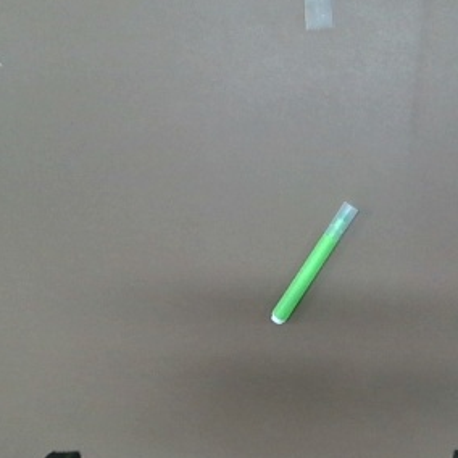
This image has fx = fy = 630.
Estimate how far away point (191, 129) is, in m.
0.582
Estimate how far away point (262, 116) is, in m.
0.576
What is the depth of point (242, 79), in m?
0.573
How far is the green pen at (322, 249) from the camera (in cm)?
59.3
